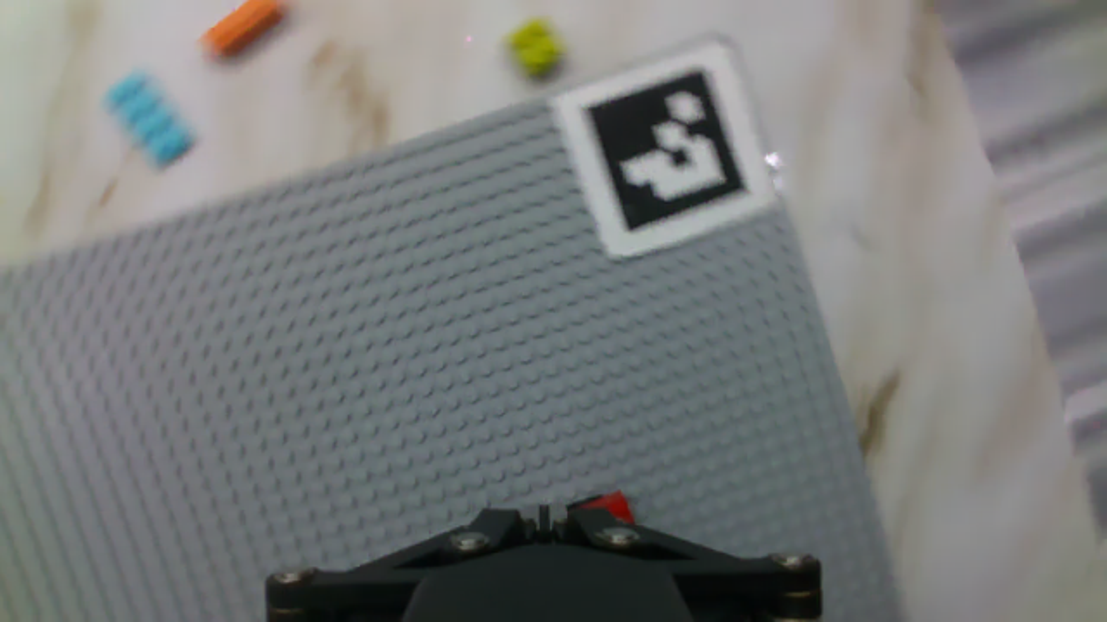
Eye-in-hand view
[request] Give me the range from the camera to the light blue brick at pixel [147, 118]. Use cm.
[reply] About 28.2 cm.
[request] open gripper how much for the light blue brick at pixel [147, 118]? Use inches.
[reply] About 0.7 in.
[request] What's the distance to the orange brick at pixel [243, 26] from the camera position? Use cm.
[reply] About 27.9 cm.
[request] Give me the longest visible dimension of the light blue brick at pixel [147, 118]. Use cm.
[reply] About 3.3 cm.
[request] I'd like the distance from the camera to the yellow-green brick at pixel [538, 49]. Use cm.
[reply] About 28.7 cm.
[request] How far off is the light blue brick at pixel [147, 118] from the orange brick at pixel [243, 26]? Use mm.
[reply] About 48 mm.
